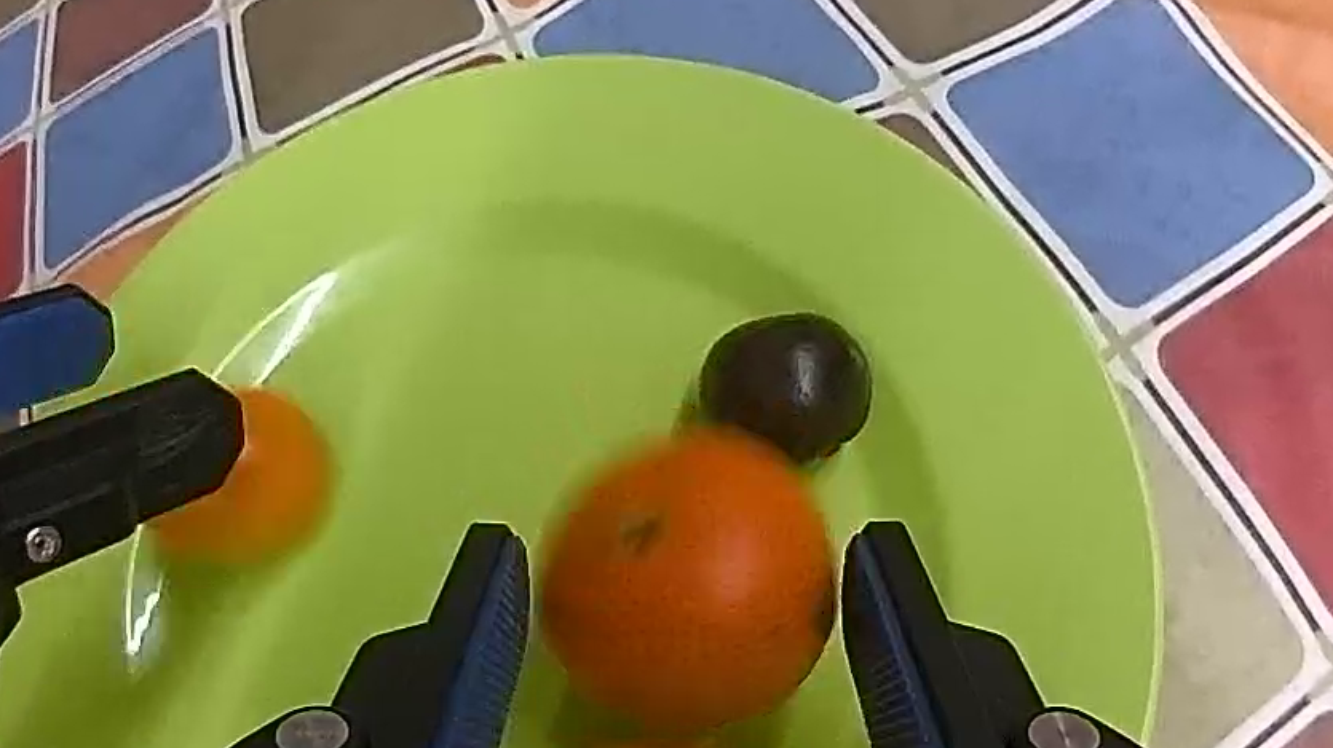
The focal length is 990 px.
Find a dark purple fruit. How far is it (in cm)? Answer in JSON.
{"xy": [791, 383], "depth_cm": 15.7}
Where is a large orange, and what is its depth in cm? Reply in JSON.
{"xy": [684, 584], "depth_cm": 10.7}
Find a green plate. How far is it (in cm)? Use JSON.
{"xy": [489, 275], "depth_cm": 19.9}
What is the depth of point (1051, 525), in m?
0.146
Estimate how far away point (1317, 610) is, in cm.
14.4
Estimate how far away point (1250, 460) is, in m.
0.162
